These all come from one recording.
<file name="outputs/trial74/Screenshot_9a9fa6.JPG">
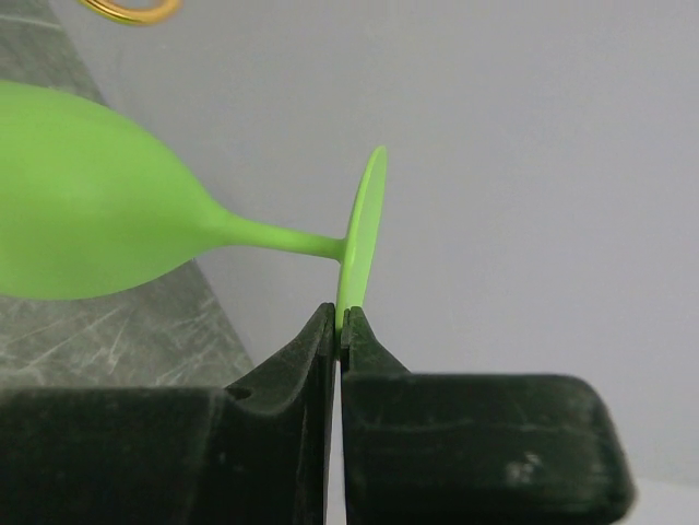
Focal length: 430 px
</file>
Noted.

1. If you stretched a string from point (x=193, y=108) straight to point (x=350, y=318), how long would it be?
13.3 in
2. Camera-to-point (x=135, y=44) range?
14.4 in
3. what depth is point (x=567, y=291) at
14.1 in
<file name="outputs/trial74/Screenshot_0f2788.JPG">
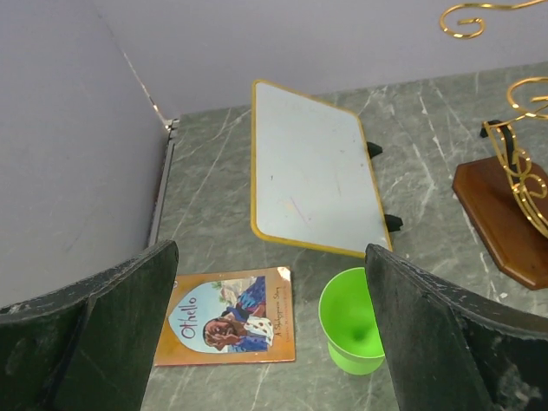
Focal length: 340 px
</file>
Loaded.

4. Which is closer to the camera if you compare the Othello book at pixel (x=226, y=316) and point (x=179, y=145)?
the Othello book at pixel (x=226, y=316)
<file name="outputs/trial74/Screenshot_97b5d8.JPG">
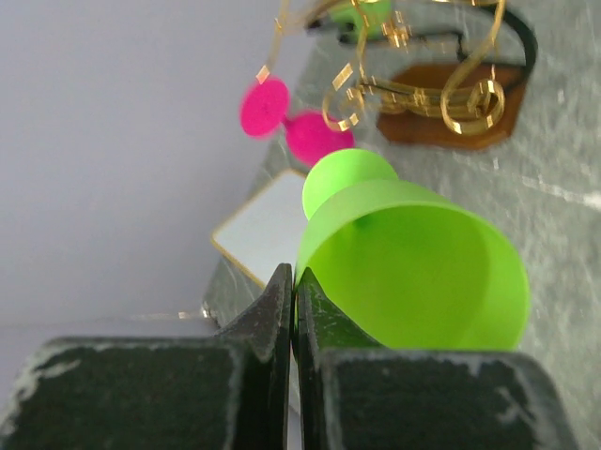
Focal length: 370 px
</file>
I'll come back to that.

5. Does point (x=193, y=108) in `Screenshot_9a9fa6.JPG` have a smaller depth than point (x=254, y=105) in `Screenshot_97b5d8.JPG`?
yes
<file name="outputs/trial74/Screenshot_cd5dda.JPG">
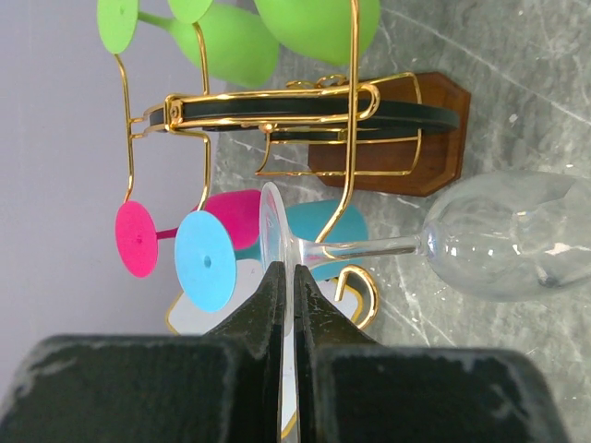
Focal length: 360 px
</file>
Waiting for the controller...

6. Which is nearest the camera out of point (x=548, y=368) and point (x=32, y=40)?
point (x=548, y=368)
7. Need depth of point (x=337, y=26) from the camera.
11.8 in
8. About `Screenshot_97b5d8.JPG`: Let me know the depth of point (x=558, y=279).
17.8 in
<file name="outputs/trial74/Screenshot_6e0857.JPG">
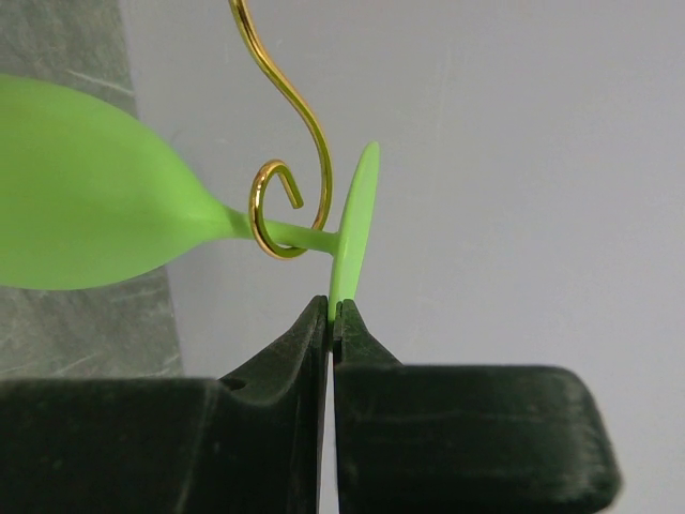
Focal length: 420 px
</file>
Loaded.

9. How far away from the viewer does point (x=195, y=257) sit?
18.2 in
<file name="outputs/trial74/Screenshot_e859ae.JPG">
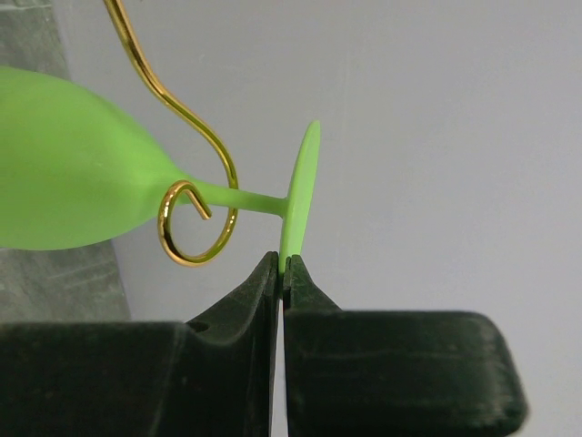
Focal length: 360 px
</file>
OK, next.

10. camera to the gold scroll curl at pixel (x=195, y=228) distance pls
16.2 in
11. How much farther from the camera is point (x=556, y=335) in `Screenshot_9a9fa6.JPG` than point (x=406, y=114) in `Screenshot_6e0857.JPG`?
2.5 in
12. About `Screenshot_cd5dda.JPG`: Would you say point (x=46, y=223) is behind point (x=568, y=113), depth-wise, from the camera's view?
yes
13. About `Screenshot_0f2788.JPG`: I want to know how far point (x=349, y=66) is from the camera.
26.2 in
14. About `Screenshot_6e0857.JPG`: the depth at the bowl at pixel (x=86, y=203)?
5.3 in
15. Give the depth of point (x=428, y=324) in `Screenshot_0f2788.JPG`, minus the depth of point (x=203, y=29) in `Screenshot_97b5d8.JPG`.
-20.6 in
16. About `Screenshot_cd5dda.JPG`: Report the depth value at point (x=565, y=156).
13.0 in
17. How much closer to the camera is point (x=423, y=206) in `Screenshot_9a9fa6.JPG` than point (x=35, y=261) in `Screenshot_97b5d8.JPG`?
9.0 in
